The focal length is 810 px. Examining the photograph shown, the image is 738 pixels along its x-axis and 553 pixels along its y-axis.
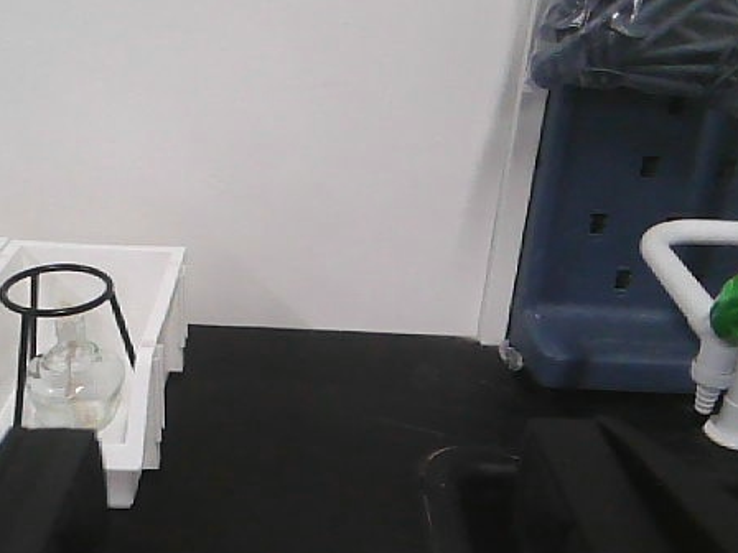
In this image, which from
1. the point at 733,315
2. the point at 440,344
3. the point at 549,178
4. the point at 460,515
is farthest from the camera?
the point at 440,344

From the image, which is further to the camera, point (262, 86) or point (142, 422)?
point (262, 86)

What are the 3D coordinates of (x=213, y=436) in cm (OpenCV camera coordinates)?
(-12.5, 13.0, 65.2)

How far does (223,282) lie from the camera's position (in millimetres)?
796

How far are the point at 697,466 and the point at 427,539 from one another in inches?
9.72

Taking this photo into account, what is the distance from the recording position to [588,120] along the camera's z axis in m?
0.715

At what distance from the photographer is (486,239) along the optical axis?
791 millimetres

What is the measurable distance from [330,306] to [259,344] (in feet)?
0.268

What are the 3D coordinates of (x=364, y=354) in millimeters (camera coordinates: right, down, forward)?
(-4, 76, 787)

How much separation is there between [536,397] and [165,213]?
0.381 meters

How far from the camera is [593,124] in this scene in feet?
2.352

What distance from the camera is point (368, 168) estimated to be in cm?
75.4

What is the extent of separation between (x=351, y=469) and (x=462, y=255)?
0.850 feet

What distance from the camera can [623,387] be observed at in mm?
733

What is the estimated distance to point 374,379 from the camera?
747 mm

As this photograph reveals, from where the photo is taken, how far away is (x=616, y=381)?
0.729 metres

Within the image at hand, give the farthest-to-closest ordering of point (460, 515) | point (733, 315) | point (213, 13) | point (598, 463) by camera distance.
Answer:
1. point (213, 13)
2. point (460, 515)
3. point (733, 315)
4. point (598, 463)

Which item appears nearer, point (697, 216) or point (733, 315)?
point (733, 315)

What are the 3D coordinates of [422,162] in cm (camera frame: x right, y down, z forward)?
(4.9, -10.6, 75.5)

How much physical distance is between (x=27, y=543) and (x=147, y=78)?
0.673 meters

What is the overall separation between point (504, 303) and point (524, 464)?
699 mm

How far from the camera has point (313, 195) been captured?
0.762 metres

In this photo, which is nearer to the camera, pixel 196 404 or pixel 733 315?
pixel 733 315
